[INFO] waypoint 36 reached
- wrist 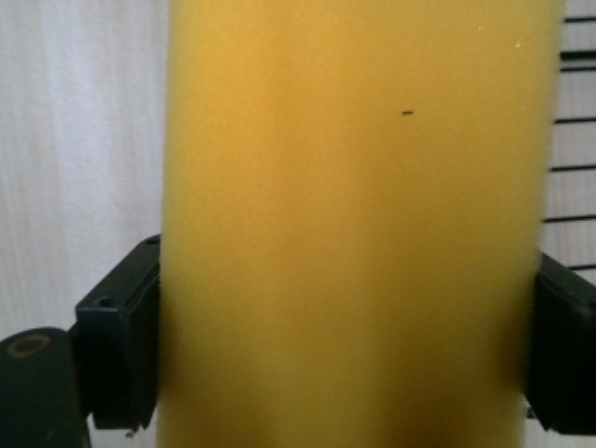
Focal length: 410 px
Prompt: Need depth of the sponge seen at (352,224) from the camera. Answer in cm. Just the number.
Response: 6.5

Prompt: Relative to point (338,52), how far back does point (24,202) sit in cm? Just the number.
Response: 9.1

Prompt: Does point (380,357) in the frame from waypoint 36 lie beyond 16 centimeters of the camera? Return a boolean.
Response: False

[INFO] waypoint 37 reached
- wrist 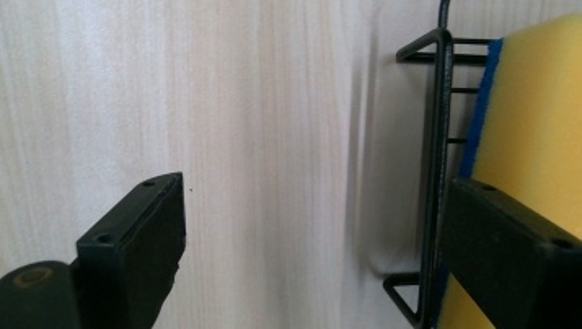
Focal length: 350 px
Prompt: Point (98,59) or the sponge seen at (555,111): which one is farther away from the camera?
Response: point (98,59)

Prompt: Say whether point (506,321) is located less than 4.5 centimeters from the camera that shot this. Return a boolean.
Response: False

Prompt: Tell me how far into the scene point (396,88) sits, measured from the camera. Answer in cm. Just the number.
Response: 16.2

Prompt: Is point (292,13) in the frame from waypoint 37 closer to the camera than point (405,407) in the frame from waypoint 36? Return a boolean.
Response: False

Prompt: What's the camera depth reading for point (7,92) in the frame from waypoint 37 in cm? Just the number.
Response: 13.9

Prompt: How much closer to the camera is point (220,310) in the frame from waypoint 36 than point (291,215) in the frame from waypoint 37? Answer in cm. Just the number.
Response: 9.6

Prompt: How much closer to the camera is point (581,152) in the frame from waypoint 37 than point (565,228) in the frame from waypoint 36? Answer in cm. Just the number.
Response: 7.9

